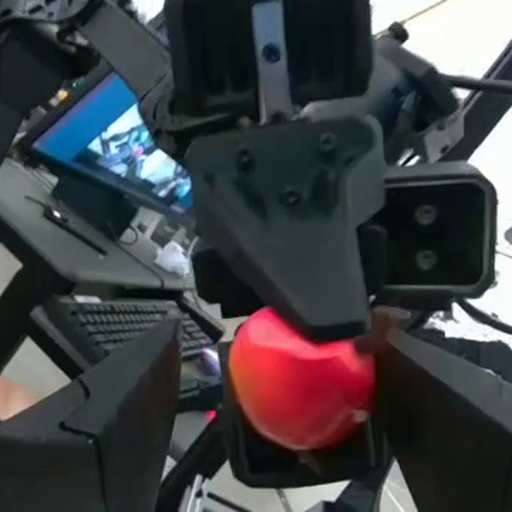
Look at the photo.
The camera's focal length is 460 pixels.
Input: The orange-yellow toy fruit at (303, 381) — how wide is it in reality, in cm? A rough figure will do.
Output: 3 centimeters
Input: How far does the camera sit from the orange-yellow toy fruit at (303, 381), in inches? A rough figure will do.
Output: 4 inches
